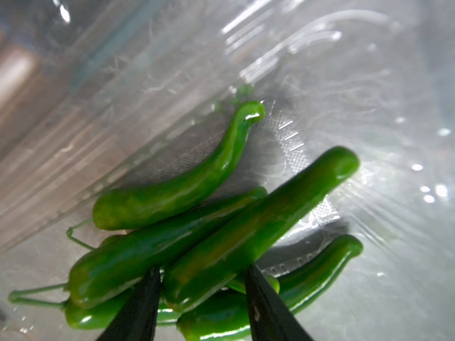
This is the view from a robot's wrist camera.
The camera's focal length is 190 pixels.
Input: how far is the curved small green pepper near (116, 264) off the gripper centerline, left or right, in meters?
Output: For the curved small green pepper near (116, 264): 0.042 m left.
